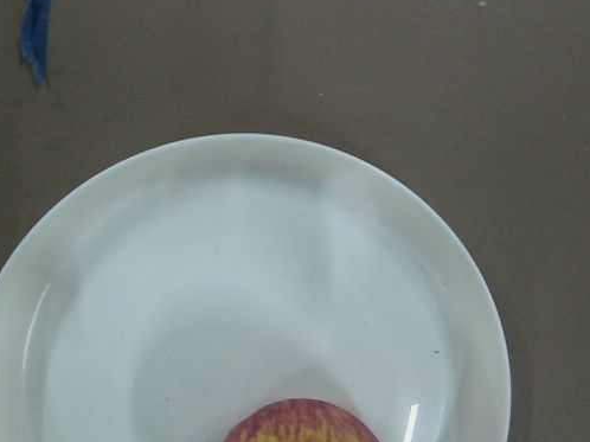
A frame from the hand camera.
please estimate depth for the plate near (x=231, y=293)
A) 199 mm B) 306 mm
A
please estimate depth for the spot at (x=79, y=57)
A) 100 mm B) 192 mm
B
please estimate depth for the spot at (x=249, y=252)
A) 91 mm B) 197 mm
B
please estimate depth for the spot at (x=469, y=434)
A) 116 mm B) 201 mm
B
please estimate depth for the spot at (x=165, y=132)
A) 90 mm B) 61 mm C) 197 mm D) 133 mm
C
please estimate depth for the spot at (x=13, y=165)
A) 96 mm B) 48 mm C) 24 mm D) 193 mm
D
